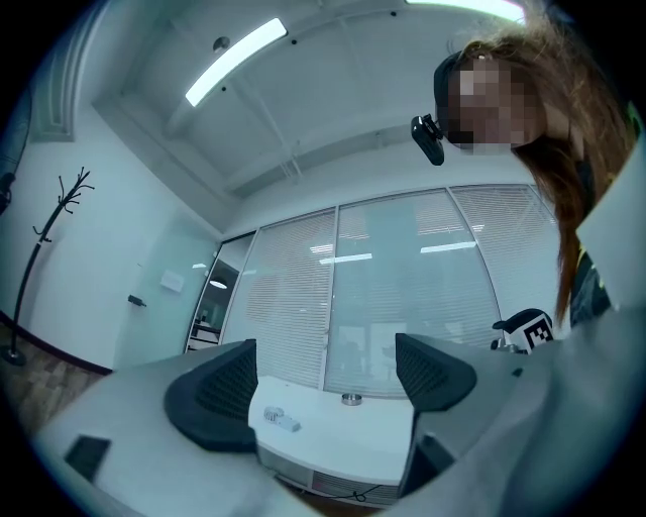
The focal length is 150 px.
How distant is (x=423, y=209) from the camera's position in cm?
111.3

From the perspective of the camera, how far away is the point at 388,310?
2.835 ft

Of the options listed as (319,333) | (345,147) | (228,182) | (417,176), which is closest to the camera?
(319,333)

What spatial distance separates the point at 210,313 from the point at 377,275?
2.591 meters

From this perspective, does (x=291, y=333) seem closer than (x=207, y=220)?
Yes

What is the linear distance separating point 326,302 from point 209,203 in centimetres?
248.1

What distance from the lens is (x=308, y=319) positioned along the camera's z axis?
1028 mm

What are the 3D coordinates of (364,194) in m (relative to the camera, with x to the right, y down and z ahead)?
(0.396, -0.650, 1.423)

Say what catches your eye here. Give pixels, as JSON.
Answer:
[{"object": "table", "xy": [343, 449]}, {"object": "fan", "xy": [281, 417]}]

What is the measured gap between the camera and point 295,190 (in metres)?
1.988

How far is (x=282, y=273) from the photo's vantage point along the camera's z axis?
134.5 centimetres

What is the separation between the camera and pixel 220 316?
2205 mm

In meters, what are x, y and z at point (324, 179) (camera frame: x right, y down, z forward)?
(-0.008, -1.053, 1.856)

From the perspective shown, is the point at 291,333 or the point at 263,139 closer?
the point at 291,333

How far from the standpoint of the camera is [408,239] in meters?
1.042

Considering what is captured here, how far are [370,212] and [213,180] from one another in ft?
8.719

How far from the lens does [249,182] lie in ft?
7.904

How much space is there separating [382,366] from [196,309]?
2.233 m
